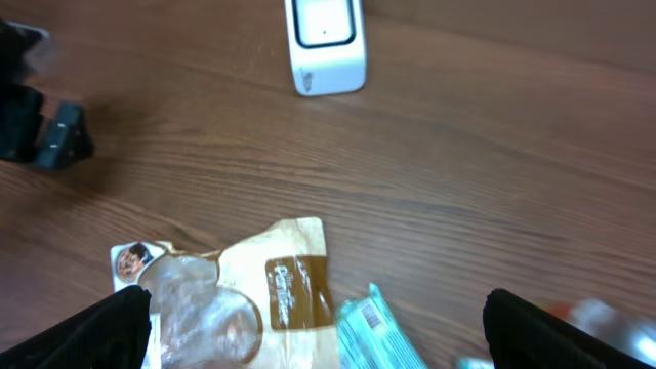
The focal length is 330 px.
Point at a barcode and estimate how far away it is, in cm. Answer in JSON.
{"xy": [370, 311], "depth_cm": 32.5}
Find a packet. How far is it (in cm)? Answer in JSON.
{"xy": [242, 316], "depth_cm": 32.2}
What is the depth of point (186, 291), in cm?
32.6
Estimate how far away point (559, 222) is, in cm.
36.1
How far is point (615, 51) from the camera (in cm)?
43.6
